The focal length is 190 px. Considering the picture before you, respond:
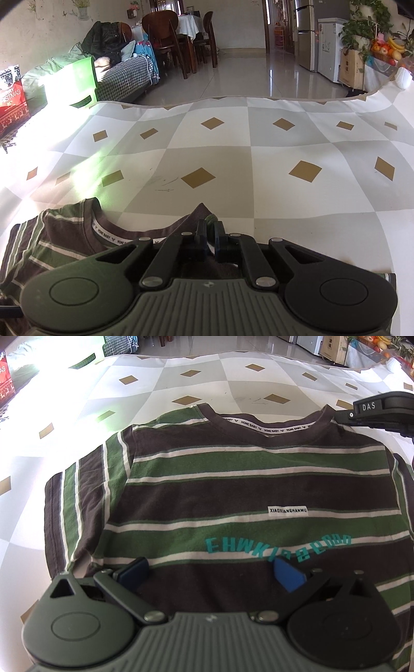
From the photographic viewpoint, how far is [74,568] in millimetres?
134

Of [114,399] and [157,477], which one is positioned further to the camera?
[114,399]

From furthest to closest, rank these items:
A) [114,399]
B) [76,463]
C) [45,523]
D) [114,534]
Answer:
[114,399] → [76,463] → [45,523] → [114,534]

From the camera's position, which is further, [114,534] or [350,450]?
[350,450]

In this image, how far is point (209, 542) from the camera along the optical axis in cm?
14.8

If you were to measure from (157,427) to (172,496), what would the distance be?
0.325 feet

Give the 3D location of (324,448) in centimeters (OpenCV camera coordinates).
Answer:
(13.3, -7.8, 18.9)

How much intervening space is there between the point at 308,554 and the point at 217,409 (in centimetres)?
22.7

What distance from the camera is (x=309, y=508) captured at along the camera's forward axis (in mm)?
158

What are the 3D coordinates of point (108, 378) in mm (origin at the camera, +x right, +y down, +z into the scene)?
(-272, -360, 364)

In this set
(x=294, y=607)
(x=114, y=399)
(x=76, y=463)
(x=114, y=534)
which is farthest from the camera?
(x=114, y=399)

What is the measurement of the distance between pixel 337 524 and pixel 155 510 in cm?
16.5

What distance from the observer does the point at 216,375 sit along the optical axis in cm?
35.5

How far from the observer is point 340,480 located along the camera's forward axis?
0.555 feet

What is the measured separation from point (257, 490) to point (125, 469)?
5.35 inches

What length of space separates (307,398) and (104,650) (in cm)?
44.0

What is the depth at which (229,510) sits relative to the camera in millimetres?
160

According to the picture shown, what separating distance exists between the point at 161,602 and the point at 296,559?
0.107m

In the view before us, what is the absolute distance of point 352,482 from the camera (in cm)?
16.8

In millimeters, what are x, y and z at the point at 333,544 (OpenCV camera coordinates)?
(104, 26, 141)

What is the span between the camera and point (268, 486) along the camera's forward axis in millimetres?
169

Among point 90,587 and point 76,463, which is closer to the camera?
point 90,587

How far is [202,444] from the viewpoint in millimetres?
192
